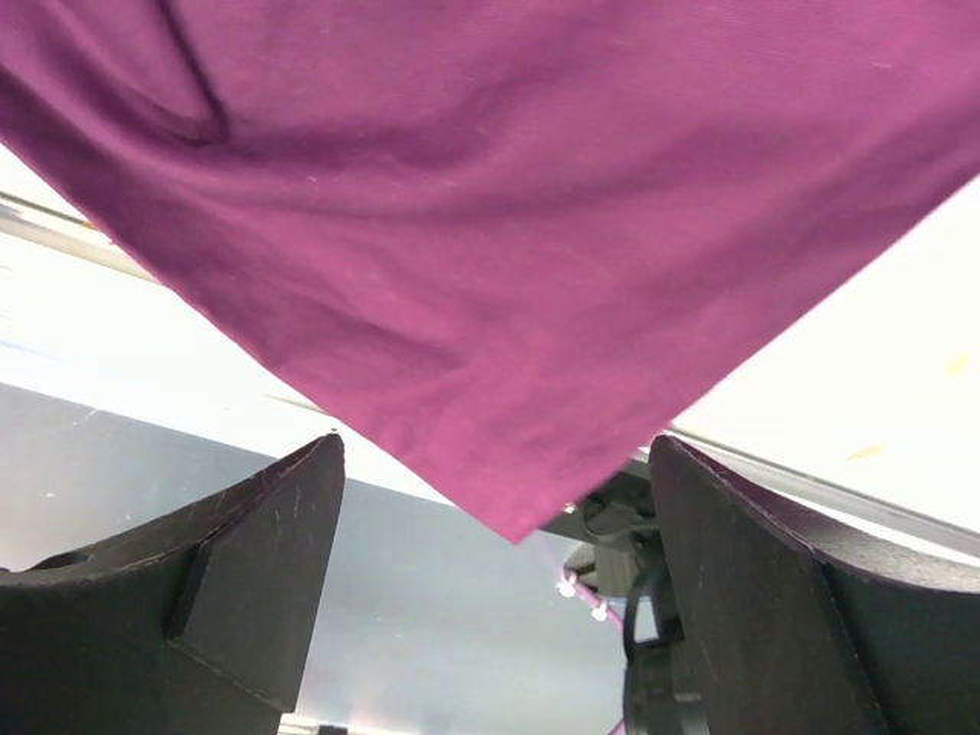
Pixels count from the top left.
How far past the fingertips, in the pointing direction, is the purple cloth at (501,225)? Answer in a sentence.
Along where the gripper points, the separation between its tips and the purple cloth at (501,225) is 10.8 centimetres.
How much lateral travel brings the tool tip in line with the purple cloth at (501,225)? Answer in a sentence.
The off-center distance of the purple cloth at (501,225) from the gripper centerline is 0.1 centimetres to the right.
